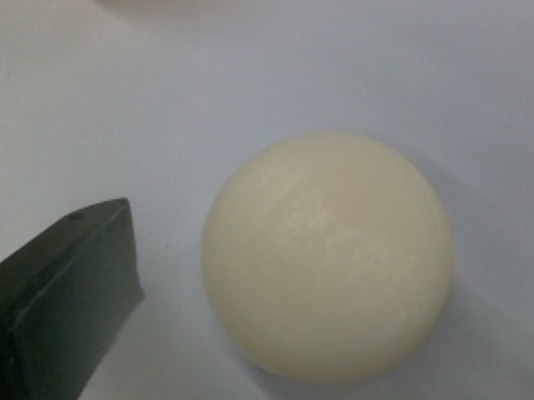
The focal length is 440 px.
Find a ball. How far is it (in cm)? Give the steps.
Location: (327, 256)
Endpoints: (326, 132), (326, 382)
Size in pixels = 382 - 132 = 250 px
Physical size: about 6.3 cm
Depth = focal length * physical size / size in pixels = 440 * 6.3 / 250 = 11.1 cm
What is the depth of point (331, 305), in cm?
10.2
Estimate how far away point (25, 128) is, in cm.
17.4
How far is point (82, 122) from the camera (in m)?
0.17
